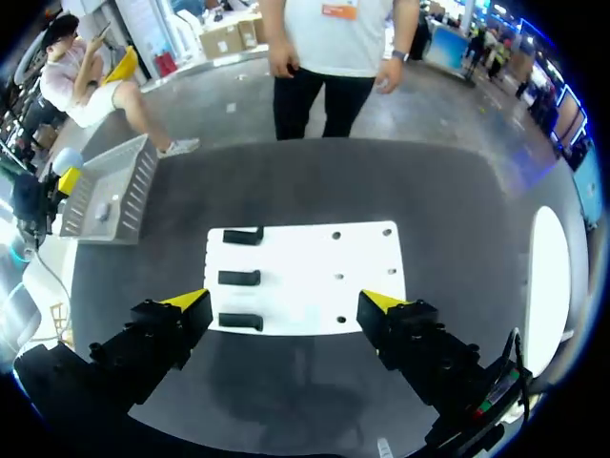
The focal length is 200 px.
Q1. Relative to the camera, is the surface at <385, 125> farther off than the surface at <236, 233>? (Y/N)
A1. Y

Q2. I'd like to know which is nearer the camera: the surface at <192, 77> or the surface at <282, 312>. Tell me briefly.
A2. Closer: the surface at <282, 312>

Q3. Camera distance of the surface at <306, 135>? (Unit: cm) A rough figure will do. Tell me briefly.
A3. Approximately 132 cm.

